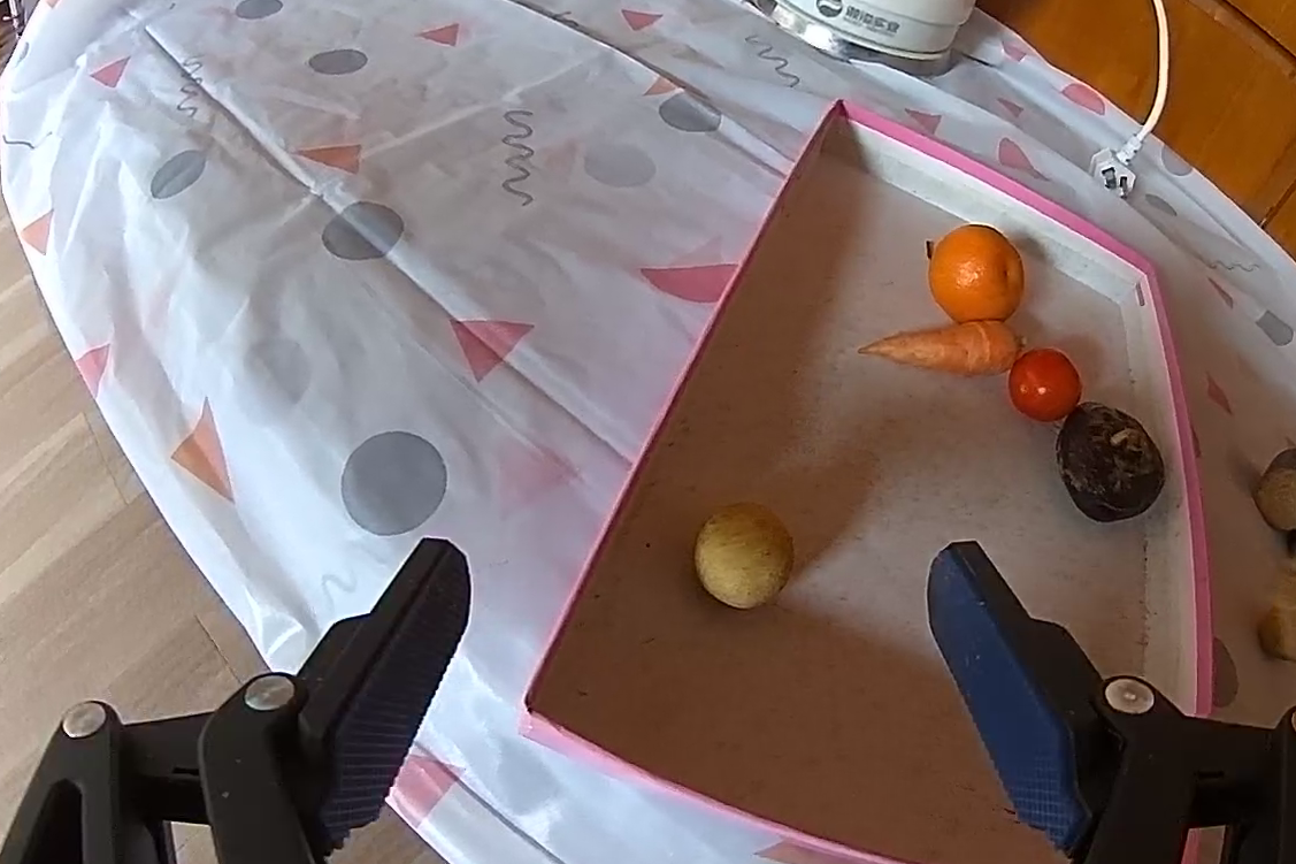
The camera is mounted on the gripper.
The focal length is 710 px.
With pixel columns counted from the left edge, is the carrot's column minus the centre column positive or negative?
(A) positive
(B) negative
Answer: (A)
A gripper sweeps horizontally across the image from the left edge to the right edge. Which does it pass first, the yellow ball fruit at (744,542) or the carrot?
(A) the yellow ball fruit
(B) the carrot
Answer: (A)
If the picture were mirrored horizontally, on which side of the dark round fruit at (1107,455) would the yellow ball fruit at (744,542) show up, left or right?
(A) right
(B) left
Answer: (A)
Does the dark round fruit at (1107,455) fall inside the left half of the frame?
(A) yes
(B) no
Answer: (B)
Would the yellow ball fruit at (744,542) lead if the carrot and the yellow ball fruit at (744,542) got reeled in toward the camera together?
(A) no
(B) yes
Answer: (B)
